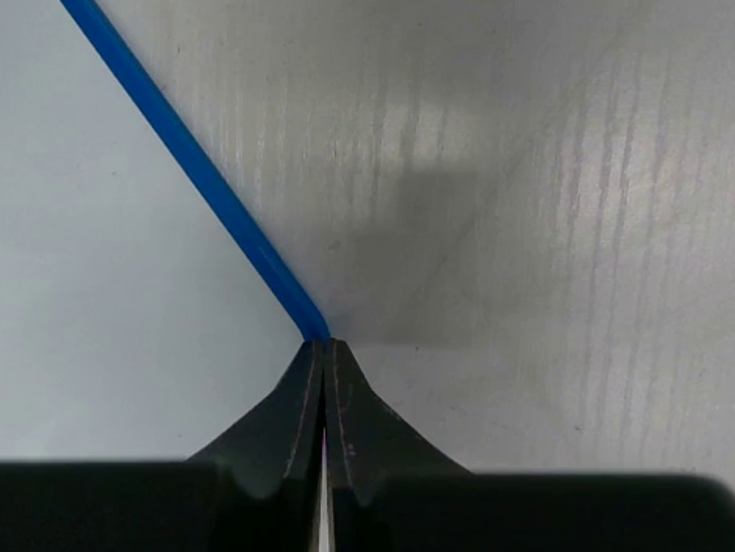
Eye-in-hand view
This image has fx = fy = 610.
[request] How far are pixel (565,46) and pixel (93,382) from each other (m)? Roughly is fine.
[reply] roughly 0.15 m
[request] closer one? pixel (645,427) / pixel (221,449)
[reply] pixel (221,449)
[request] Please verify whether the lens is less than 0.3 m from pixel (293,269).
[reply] yes
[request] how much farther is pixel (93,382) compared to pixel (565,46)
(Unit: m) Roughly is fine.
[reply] roughly 0.04 m
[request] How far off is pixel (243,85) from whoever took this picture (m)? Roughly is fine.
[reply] roughly 0.15 m
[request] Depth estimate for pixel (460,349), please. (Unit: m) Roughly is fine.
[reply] roughly 0.15 m
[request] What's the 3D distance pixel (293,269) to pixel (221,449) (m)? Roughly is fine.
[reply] roughly 0.08 m
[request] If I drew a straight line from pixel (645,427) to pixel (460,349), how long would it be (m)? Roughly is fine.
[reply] roughly 0.05 m
